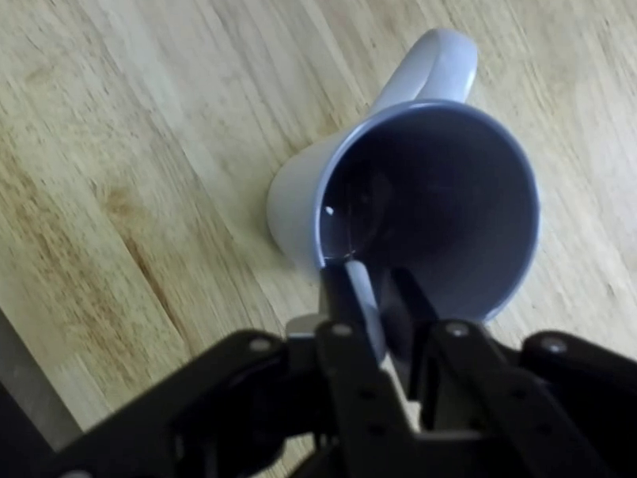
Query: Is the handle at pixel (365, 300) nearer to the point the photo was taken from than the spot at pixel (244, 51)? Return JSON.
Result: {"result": true}
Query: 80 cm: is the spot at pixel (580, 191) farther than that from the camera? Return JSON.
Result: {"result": false}
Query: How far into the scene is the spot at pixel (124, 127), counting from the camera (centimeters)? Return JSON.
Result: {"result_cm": 29.3}
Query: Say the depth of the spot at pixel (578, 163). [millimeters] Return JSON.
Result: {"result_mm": 364}
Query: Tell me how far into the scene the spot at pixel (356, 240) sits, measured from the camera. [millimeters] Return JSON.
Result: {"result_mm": 324}
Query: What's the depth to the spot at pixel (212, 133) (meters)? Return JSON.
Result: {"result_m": 0.305}
